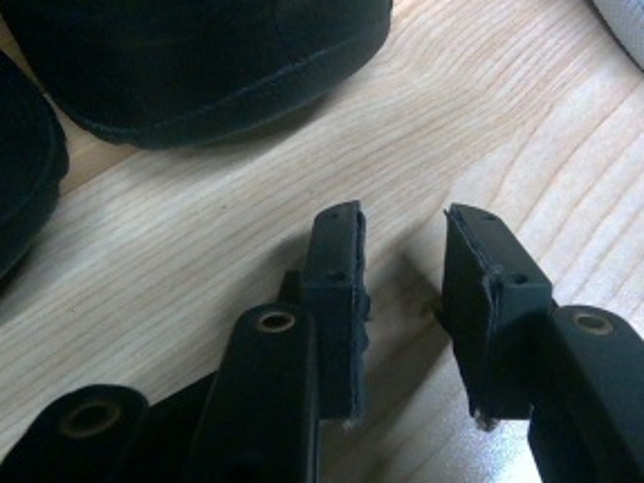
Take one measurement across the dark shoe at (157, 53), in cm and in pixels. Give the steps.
Real size ≈ 7.3 cm
Endpoints: (25, 53), (373, 53)
Apparent size = 373 − 25 = 348 px
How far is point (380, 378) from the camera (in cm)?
10.3
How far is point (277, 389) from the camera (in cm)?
5.8
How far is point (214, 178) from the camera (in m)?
0.120
